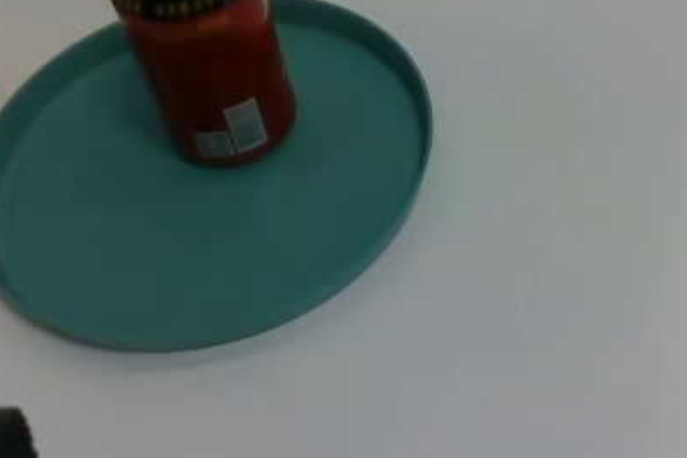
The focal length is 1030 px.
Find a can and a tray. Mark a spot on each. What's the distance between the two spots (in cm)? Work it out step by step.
Can: pixel (202, 42), depth ≈ 42.9 cm
Tray: pixel (97, 248), depth ≈ 46.1 cm
Gap across the image ≈ 10.3 cm
Depth gap = 46.1 - 42.9 = 3.2 cm
Total distance = √(gap across the image² + depth gap²) = √(10.3² + 3.2²) = 10.8 cm
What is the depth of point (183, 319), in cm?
42.6
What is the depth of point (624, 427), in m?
0.375
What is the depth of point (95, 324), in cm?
42.7
